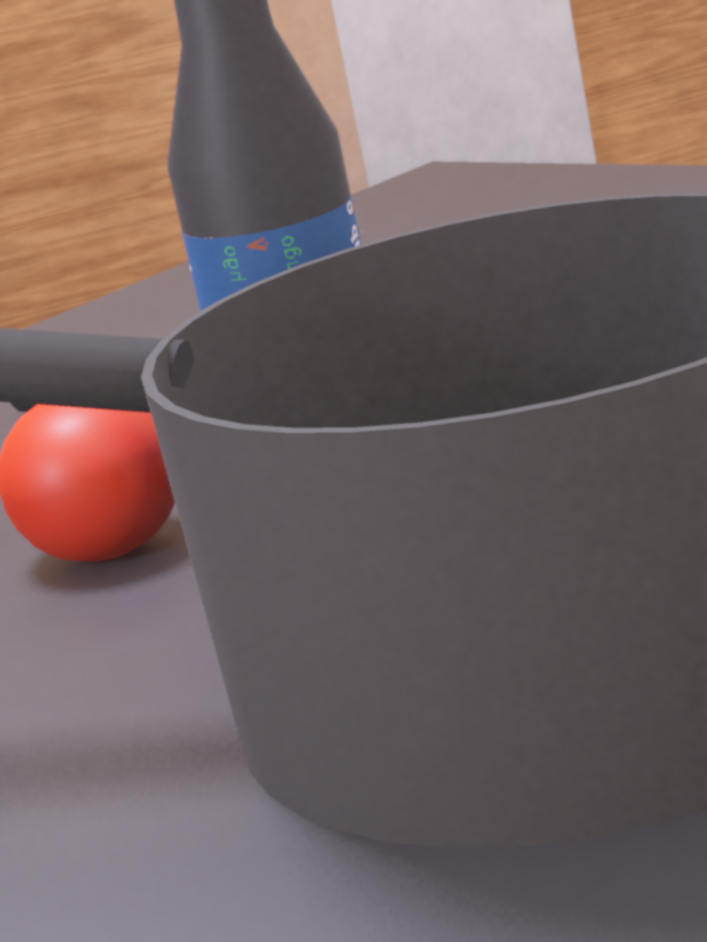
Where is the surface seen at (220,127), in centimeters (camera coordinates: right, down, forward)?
(-4.4, -11.4, 74.3)

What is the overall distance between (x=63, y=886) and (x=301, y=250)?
0.824ft

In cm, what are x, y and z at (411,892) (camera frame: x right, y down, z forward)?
(1.4, 10.4, 55.3)

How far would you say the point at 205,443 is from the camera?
1.853ft

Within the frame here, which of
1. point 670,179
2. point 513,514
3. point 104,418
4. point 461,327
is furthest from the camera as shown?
point 670,179

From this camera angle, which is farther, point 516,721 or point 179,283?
point 179,283

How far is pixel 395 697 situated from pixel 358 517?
0.050 meters

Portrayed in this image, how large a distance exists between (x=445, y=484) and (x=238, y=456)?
0.057 meters

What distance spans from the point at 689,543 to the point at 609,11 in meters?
2.937

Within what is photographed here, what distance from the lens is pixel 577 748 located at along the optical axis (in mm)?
552

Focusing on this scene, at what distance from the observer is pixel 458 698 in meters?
0.551

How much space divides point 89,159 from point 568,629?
107.70 inches

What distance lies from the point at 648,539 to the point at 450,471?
0.167 feet

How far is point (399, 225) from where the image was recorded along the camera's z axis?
3.997 feet

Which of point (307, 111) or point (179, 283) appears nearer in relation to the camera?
point (307, 111)

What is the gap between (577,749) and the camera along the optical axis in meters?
0.552

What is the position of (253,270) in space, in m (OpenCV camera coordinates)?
(-0.034, -0.067, 0.754)

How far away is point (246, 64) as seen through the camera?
742 mm

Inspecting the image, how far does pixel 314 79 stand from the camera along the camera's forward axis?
2906mm

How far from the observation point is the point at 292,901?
22.08 inches

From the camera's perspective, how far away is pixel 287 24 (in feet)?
9.526

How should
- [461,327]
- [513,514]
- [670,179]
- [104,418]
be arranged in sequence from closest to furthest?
[513,514]
[461,327]
[104,418]
[670,179]
